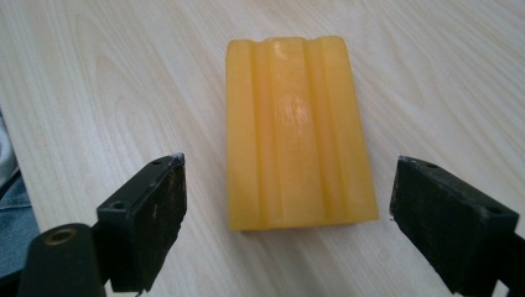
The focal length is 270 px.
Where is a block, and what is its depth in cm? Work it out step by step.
Position in the image: (300, 175)
Endpoints: (227, 136), (362, 129)
Span in pixels = √((362 - 227)² + (136 - 129)²) = 135 px
Actual span ≈ 7.0 cm
Distance from the camera = focal length × actual span / span in pixels = 270 × 7.0 / 135 = 14.0 cm
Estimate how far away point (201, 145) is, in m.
0.169
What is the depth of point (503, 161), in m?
0.163
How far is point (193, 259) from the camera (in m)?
0.149
